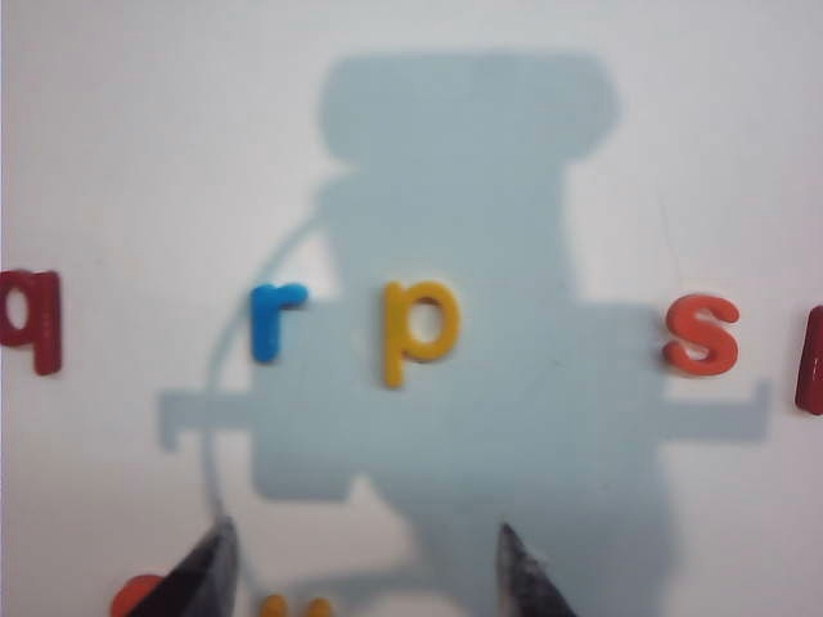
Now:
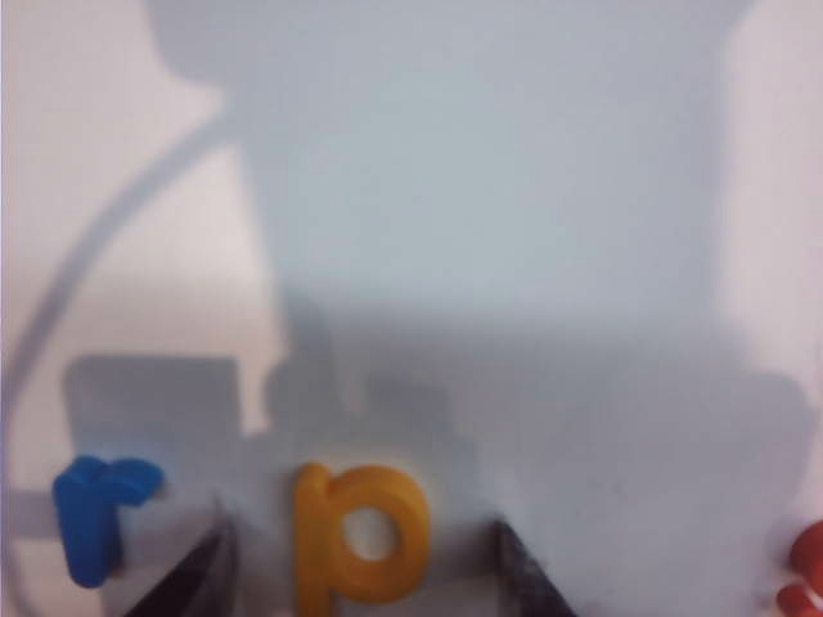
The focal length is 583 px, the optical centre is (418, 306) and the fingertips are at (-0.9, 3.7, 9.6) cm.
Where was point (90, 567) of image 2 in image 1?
[265, 345]
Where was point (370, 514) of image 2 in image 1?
[426, 309]
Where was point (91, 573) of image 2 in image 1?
[265, 350]
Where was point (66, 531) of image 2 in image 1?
[254, 321]
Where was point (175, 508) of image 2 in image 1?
[312, 315]
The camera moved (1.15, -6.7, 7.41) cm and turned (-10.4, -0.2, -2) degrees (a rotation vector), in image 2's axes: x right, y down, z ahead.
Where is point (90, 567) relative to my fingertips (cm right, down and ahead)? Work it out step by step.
Same point in image 1: (265, 345)
Lens distortion: small
With the camera's turn undone = (265, 345) rotated by (10.4, 0.2, 2) degrees = (267, 233)
Disparity in y = 233 - 567 = -334 px
Pixels from centre = 233 - 306 = -73 px
Depth = (focal length · move down - pixels from centre · move ahead) / disparity = (583 · (-6.7) - (-73) · 7.41) / (-334) = (-3906.1 - (-540.93)) / (-334) = -3365.17 / (-334) = 10.1 cm
Right of the camera = (x - centre x) · depth / focal length = (90 - 418) · 10.1 / 583 = -5.7 cm
Down from the camera = (y - centre y) · depth / focal length = (567 - 306) · 10.1 / 583 = 4.5 cm
From the fingertips = (right, down, depth) - fingertips = (-5.7, 4.5, 10.1) - (-0.9, 3.7, 9.6) = (-4.8, 0.8, 0.5) cm
Would closing now pinch that exact spot? maybe
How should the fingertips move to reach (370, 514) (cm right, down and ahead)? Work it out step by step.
Same point in image 1: (426, 309)
Lens distortion: small
With the camera's turn undone = (426, 309) rotated by (10.4, 0.2, 2) degrees = (430, 202)
Disparity in y = 202 - 514 = -312 px
Pixels from centre = 202 - 306 = -104 px
Depth = (focal length · move down - pixels from centre · move ahead) / disparity = (583 · (-6.7) - (-104) · 7.41) / (-312) = (-3906.1 - (-770.64)) / (-312) = -3135.46 / (-312) = 10.0 cm
Right of the camera = (x - centre x) · depth / focal length = (370 - 418) · 10.0 / 583 = -0.8 cm
Down from the camera = (y - centre y) · depth / focal length = (514 - 306) · 10.0 / 583 = 3.6 cm
From the fingertips = (right, down, depth) - fingertips = (-0.8, 3.6, 10.0) - (-0.9, 3.7, 9.6) = (0.1, -0.1, 0.4) cm
Would closing now pinch that exact spot? maybe
